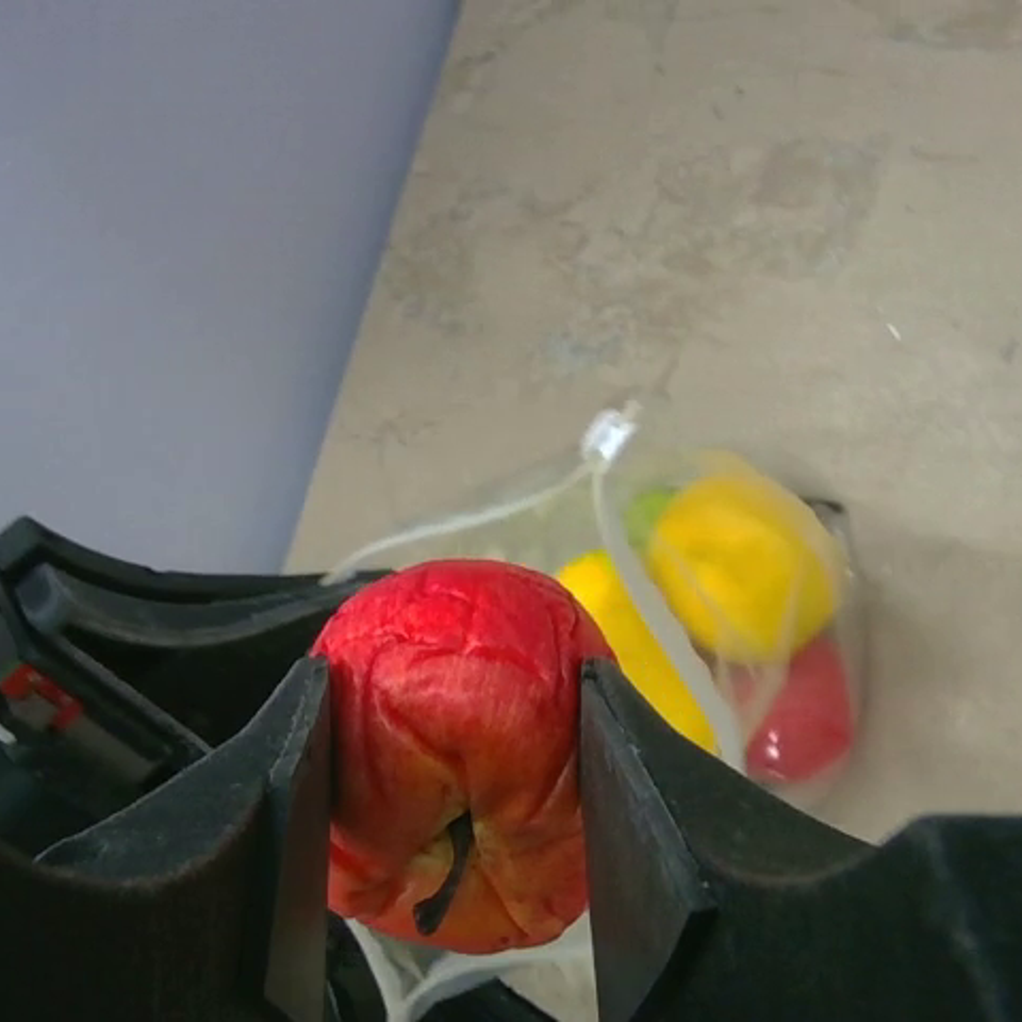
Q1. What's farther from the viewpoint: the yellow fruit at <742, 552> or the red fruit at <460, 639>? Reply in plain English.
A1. Out of the yellow fruit at <742, 552> and the red fruit at <460, 639>, the one further from the camera is the yellow fruit.

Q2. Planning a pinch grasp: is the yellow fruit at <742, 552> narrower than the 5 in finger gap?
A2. yes

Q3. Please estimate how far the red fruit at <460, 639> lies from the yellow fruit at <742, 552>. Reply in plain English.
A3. Going straight from the red fruit at <460, 639> to the yellow fruit at <742, 552> covers 8.8 in.

